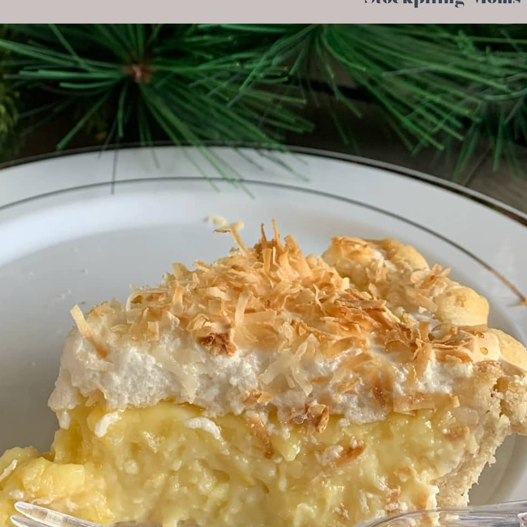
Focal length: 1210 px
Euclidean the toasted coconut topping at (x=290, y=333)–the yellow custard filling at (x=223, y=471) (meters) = 0.031
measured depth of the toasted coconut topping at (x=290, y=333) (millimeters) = 230
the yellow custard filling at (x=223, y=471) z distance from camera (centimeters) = 23.8
